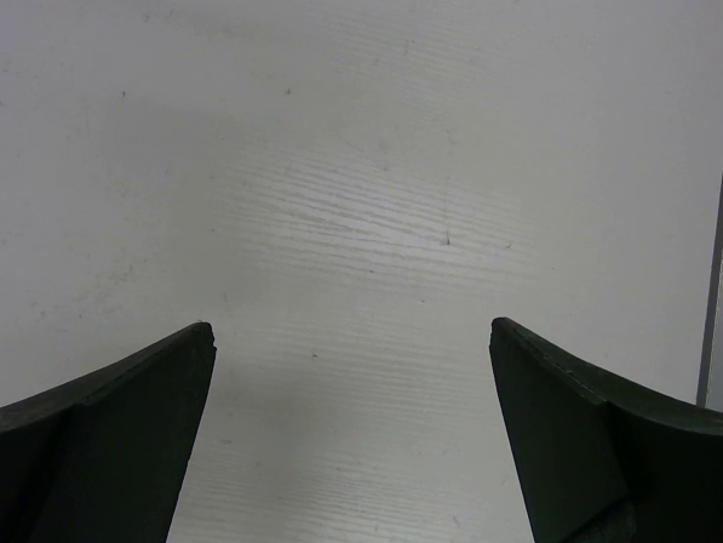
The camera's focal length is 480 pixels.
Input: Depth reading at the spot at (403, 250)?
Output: 10.7 inches.
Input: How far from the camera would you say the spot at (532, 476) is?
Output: 4.4 inches.
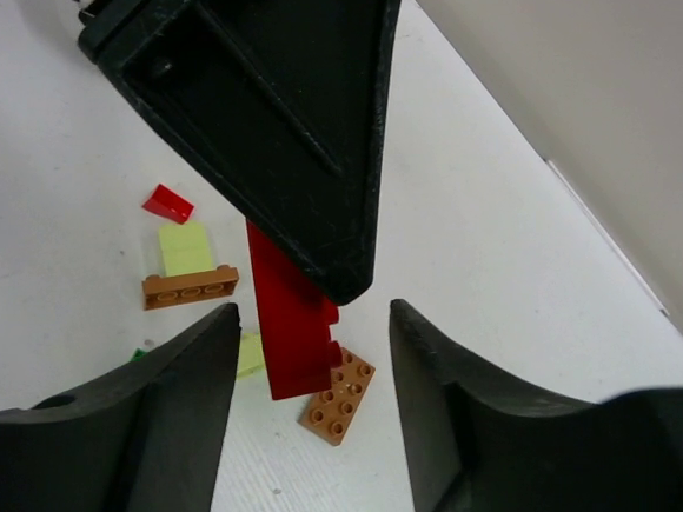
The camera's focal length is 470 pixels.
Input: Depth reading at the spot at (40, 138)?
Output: 13.7 inches.
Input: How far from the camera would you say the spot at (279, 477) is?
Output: 12.0 inches.
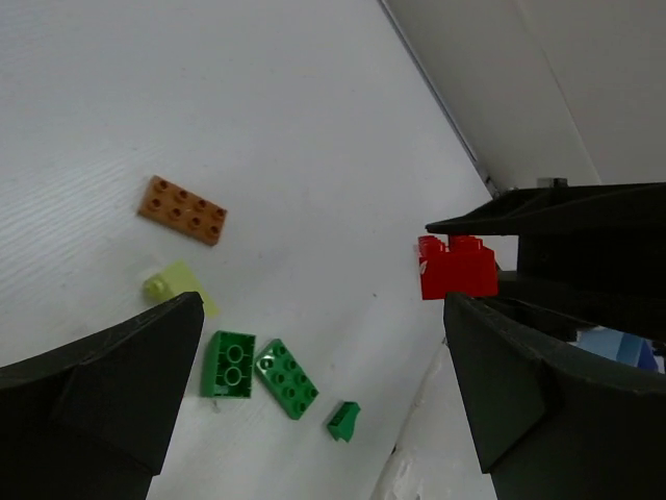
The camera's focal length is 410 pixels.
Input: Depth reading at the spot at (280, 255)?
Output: 14.8 inches.
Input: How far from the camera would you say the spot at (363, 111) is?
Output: 20.1 inches.
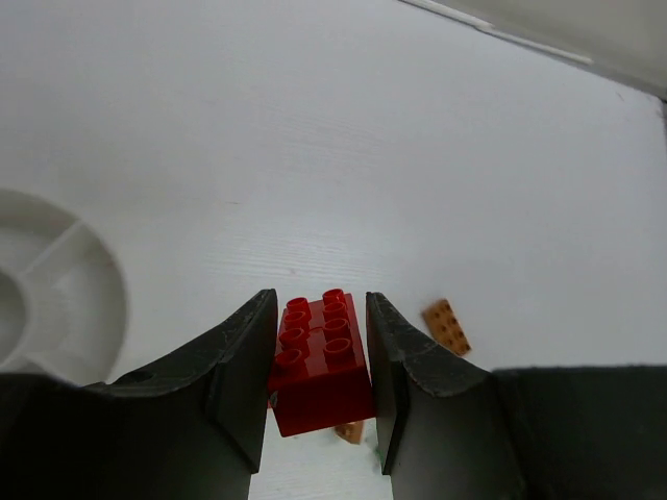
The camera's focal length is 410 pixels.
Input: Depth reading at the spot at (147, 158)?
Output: 13.6 inches.
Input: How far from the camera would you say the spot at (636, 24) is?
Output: 22.3 inches.
